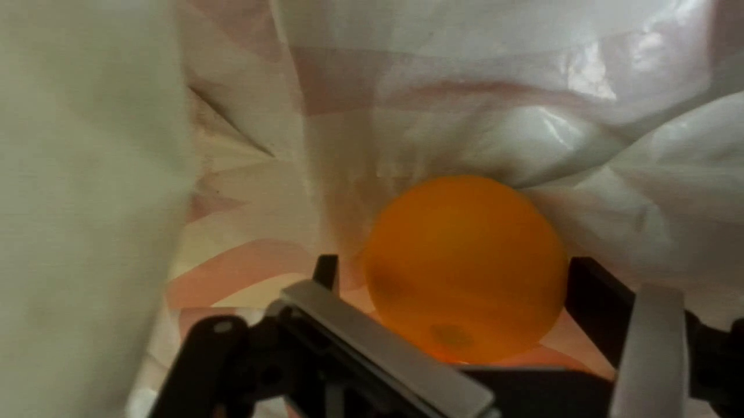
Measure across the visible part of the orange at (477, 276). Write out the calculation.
Real size ≈ 7.3 cm
Endpoints: (381, 213), (552, 325)
Apparent size = √((552 − 381)² + (325 − 213)²) = 204 px
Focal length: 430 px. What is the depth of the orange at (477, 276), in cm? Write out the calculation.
Distance = focal length × real size ÷ apparent size = 430 × 7.3 ÷ 204 = 15.4 cm
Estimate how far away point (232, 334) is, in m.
0.101
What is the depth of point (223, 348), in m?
0.096
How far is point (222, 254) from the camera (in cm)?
22.5
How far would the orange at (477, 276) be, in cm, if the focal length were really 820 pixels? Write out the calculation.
Distance = focal length × real size ÷ apparent size = 820 × 7.3 ÷ 204 = 29.3 cm
